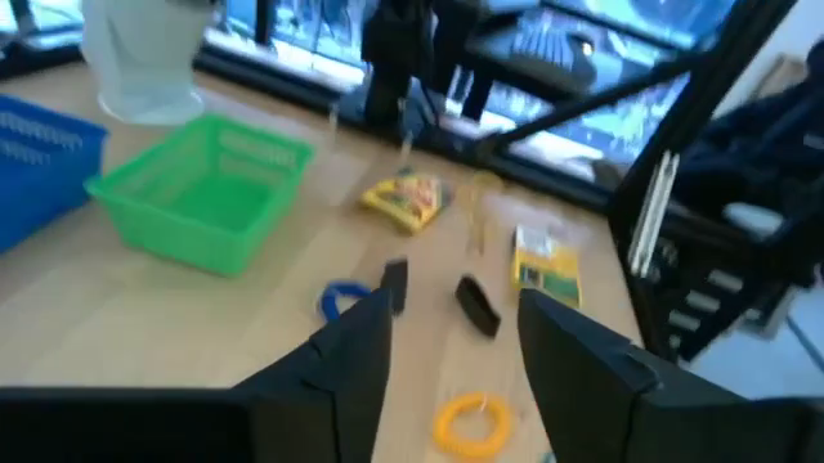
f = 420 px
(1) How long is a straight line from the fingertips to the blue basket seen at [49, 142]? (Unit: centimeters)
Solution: 39.9
